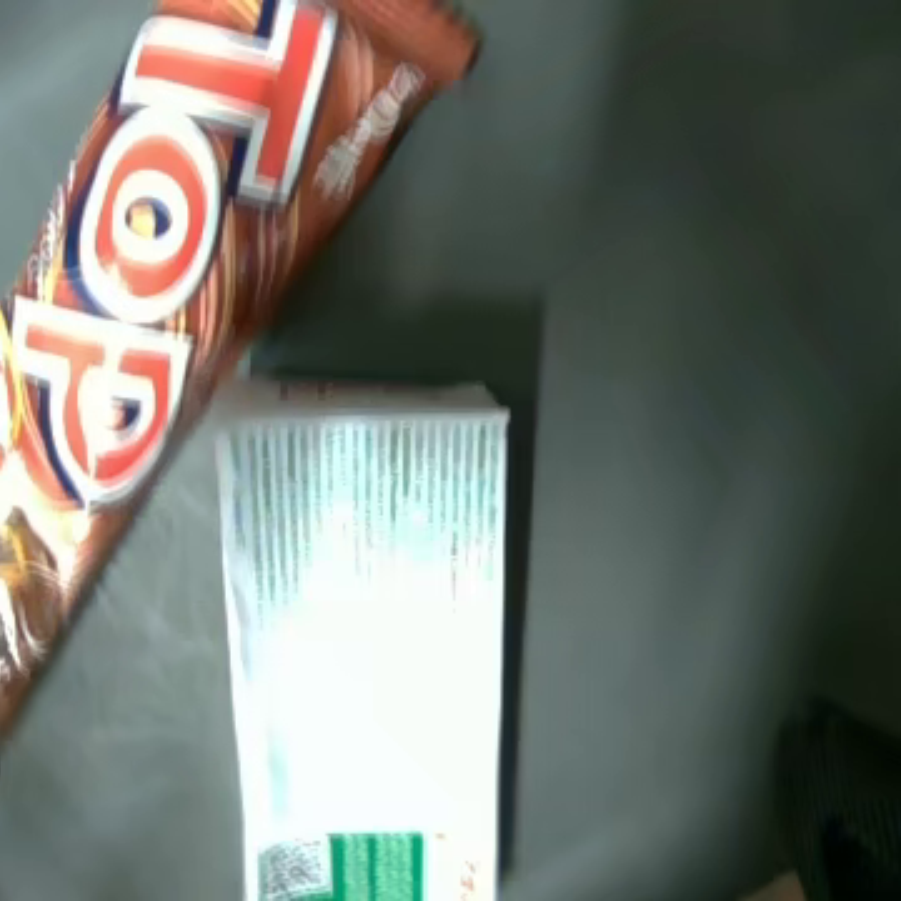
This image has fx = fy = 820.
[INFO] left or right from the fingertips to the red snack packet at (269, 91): left
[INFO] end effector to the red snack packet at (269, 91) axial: 8.1 centimetres
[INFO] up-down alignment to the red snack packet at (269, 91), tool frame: 6.6 centimetres up
